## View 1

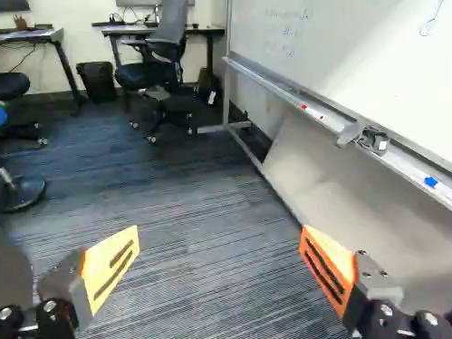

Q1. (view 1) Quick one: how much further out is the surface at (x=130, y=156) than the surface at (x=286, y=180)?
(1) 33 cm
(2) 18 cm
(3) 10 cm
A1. 1

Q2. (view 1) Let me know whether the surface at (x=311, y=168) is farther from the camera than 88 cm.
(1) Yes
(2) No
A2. 1

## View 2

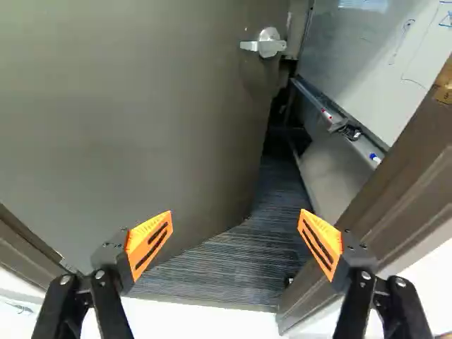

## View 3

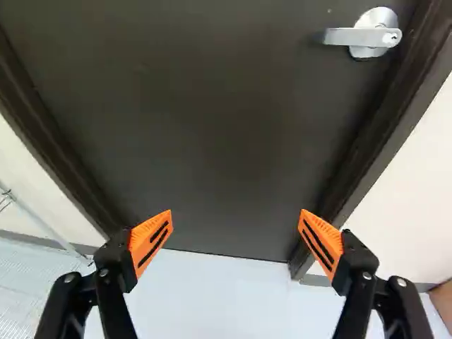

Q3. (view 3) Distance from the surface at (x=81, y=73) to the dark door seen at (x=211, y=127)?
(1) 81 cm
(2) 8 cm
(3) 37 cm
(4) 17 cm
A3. 3

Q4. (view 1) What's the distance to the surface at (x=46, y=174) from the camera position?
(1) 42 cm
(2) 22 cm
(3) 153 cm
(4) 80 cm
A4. 3

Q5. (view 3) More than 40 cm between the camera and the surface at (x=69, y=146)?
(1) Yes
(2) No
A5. 1

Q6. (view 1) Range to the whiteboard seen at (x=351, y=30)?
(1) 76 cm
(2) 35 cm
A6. 1

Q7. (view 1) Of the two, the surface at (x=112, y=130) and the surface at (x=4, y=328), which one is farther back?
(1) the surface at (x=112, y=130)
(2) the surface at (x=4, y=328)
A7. 1

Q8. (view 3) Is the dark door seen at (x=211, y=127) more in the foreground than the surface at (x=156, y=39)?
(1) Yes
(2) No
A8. 2

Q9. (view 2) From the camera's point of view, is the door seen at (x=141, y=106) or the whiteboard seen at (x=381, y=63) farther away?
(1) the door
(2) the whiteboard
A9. 2

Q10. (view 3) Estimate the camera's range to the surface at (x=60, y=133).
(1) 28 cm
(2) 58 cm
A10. 2

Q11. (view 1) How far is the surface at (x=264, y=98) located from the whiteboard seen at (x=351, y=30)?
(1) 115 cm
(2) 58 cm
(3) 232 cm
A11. 1

